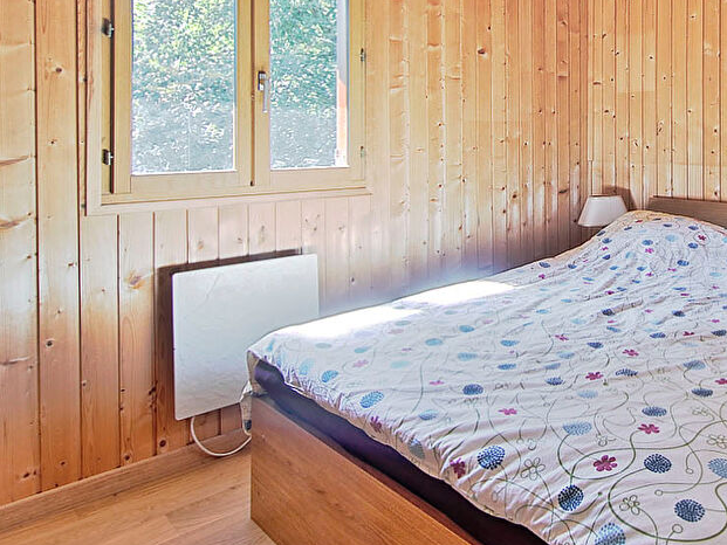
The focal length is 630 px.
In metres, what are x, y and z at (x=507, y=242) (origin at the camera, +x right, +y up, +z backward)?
(0.84, 0.17, -3.59)

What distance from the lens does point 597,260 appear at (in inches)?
115

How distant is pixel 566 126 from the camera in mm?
3633

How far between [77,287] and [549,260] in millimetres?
1880

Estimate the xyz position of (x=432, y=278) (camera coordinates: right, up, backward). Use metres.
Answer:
(0.40, -0.02, -3.40)

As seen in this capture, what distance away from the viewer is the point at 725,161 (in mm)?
2910

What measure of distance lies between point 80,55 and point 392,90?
1.19 m

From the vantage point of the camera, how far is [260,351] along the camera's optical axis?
2365mm

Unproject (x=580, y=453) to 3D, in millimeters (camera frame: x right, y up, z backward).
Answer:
(450, -364, -1306)

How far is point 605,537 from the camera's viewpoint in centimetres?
112

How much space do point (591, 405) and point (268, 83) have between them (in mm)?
1961

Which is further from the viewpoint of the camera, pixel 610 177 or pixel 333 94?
pixel 610 177

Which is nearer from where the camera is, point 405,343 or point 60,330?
point 405,343

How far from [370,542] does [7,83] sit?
1.86 metres

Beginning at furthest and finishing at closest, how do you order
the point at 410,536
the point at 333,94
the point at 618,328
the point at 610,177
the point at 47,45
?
the point at 610,177 > the point at 333,94 > the point at 47,45 > the point at 618,328 > the point at 410,536

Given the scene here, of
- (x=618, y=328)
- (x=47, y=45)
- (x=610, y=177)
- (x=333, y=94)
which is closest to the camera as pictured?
(x=618, y=328)

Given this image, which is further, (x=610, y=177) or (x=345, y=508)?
(x=610, y=177)

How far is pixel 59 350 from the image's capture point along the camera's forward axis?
275 centimetres

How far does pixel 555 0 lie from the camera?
11.3ft

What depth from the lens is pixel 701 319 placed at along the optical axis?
1958 millimetres

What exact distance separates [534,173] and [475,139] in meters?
0.47

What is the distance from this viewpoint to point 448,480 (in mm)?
1491

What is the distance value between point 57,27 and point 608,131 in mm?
2668
